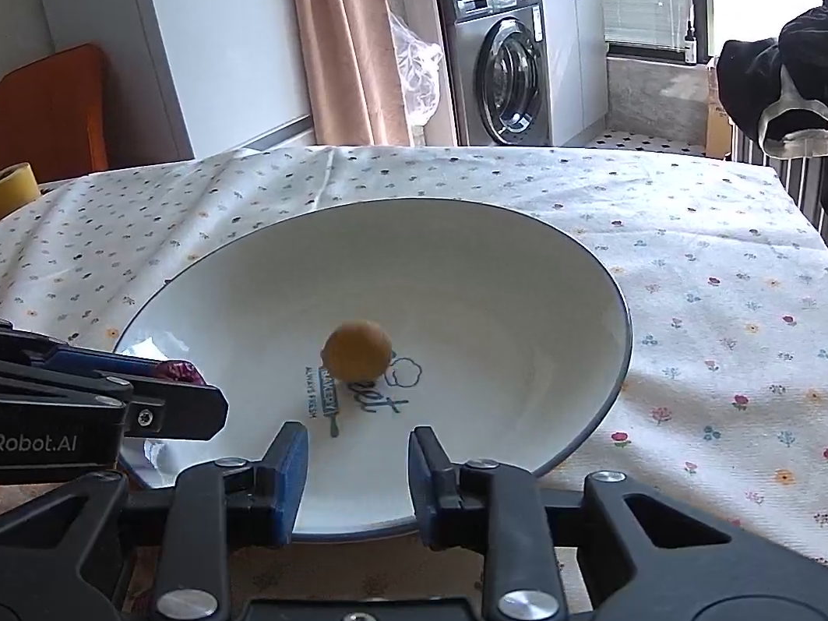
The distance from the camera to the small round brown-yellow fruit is 0.236 metres.
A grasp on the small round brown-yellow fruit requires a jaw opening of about 0.028 metres.
